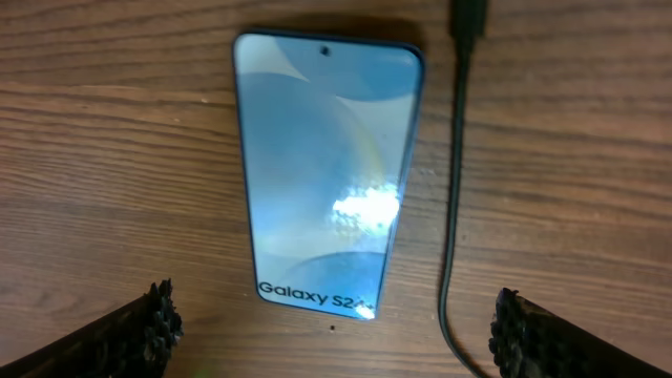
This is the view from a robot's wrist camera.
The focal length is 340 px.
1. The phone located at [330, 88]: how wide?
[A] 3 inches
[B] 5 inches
[A]
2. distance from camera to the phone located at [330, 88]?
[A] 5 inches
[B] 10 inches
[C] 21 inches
[A]
